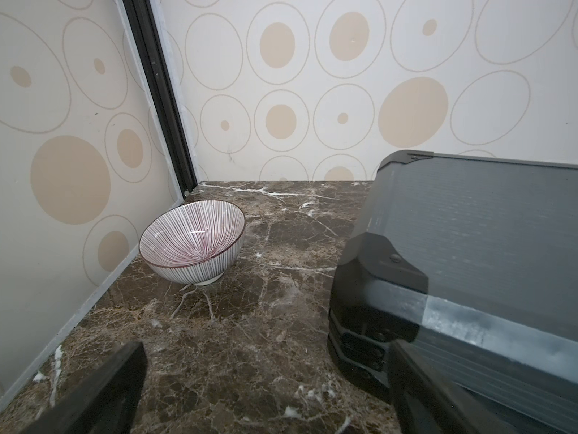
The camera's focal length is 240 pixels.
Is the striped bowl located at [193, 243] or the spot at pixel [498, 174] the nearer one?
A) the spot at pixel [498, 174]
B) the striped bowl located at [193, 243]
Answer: A
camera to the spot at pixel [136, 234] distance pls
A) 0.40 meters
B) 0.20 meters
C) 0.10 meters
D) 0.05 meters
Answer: A
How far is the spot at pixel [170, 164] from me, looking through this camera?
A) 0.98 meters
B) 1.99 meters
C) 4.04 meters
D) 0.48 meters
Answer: D
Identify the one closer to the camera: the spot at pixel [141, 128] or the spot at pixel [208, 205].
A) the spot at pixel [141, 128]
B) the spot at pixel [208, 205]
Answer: B
